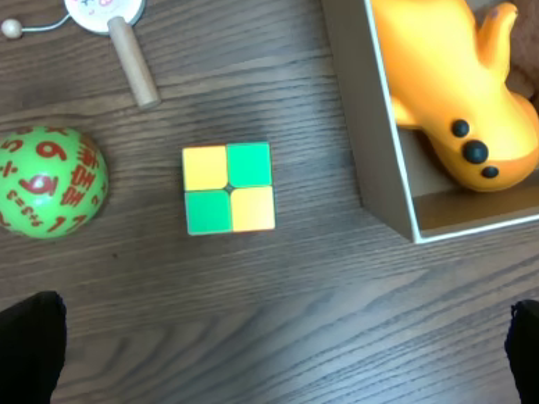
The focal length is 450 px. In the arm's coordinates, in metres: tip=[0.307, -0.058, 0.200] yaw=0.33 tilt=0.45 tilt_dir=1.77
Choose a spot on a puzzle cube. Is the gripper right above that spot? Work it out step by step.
Puzzle cube: at (228, 188)
Going straight down, the gripper lands at: (270, 211)
Gap right in the picture: about -0.024 m
Gap up in the picture: about 0.013 m
Picture right, in the arm's axes = (cos(yaw), sin(yaw)) = (cos(0.33), sin(0.33)) = (0.946, 0.324)
Picture up, in the arm's axes = (-sin(yaw), cos(yaw)) = (-0.324, 0.946)
Move = gap right * picture right + gap up * picture up = -0.024 * (0.946, 0.324) + 0.013 * (-0.324, 0.946) = (-0.027, 0.005) m
Target = tip + move = (0.307, -0.058) + (-0.027, 0.005) = (0.280, -0.053) m
Distance to move = sqrt((-0.027)^2 + 0.005^2) = 0.027 m
Lined up (within 0.02 m)? 0.027 >= 0.02, so no
